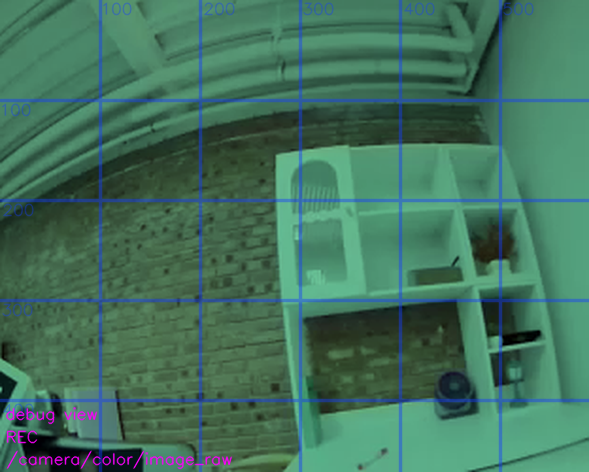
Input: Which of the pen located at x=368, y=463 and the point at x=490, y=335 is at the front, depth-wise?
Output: The pen located at x=368, y=463.
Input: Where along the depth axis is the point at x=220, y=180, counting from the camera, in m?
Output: About 1.74m.
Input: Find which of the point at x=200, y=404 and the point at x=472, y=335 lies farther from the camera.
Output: The point at x=200, y=404.
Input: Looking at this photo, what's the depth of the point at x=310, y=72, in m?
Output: About 1.62m.
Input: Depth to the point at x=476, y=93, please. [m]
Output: About 1.60m.
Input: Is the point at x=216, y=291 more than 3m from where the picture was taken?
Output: No.
